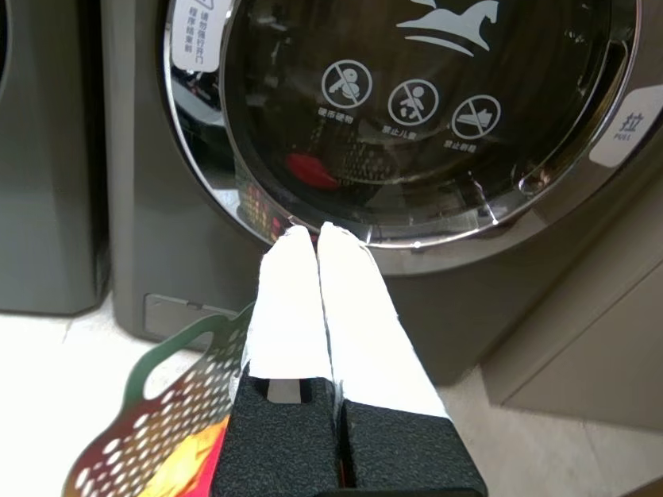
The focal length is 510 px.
Need the closer of the surface at (124,137) and the surface at (449,295) to the camera.
Options: the surface at (449,295) | the surface at (124,137)
=> the surface at (124,137)
If I'm looking through this camera, how far away is the surface at (178,130)?
Options: 35.2 in | 23.4 in
=> 23.4 in
Camera distance of the surface at (378,44)?
Options: 33.9 in | 13.5 in | 21.4 in
=> 21.4 in
the depth at the surface at (206,17)?
Options: 10.4 in | 38.8 in | 5.3 in | 20.1 in
=> 20.1 in
How far is the surface at (160,446) from me, looking through this camera?
Options: 34.8 in | 50.1 in | 16.7 in | 24.1 in
=> 24.1 in
Estimate the distance that separates the surface at (33,14) and the surface at (160,446).
Options: 79.8 in | 50.7 in | 20.4 in | 32.2 in
=> 20.4 in
